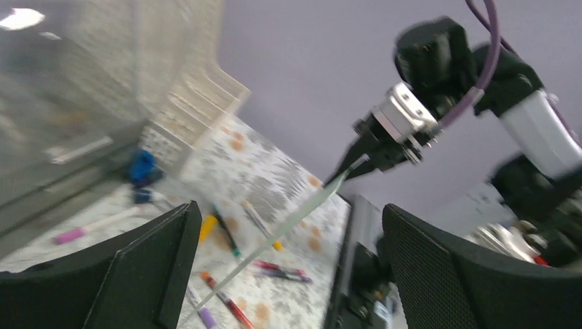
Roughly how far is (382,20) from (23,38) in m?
0.704

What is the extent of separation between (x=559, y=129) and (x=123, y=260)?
0.530m

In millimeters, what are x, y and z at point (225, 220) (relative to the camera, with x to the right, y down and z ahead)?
(-127, 109, 607)

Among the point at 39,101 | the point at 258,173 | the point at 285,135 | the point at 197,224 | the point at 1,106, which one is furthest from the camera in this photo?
the point at 285,135

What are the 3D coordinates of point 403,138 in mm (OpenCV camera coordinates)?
(115, -26, 319)

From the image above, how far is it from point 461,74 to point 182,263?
1.222ft

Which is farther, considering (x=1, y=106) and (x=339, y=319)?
(x=339, y=319)

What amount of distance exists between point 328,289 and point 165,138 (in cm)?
43.3

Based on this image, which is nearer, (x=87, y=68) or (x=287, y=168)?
(x=87, y=68)

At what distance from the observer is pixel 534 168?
0.486m

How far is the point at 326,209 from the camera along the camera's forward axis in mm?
823

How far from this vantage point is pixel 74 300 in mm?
65

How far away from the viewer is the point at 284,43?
2.702ft

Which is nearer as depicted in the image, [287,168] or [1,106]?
[1,106]

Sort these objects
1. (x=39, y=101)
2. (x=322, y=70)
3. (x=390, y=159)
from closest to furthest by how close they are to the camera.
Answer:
1. (x=39, y=101)
2. (x=390, y=159)
3. (x=322, y=70)

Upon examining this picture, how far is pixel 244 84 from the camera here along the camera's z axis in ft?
2.967

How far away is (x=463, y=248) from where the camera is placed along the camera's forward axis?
88mm

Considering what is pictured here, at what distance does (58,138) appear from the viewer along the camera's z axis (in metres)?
0.311

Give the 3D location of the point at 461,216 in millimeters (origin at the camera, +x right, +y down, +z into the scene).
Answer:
(305, 93, 554)

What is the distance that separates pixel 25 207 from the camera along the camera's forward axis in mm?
339

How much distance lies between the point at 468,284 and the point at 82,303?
88 mm

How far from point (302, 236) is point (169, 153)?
1.090ft

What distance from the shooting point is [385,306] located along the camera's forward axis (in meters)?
0.693
